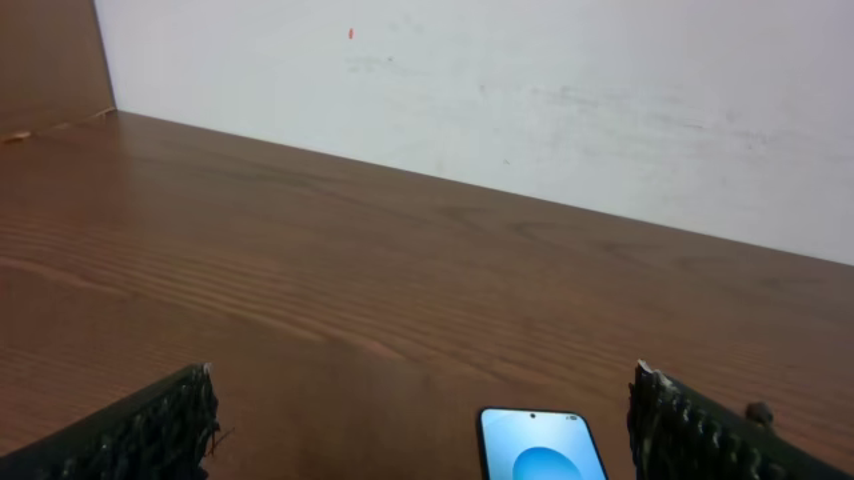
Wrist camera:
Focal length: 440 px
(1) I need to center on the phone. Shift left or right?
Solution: Right.
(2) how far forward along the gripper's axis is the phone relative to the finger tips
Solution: 11.6 centimeters.
